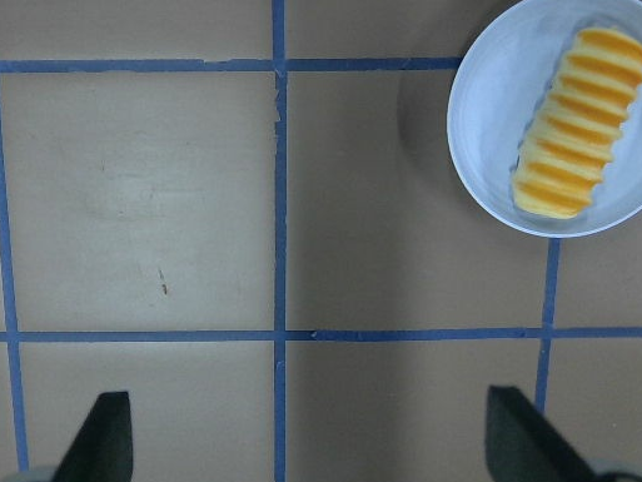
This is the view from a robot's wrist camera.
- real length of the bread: 15.0 cm
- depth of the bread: 44.5 cm
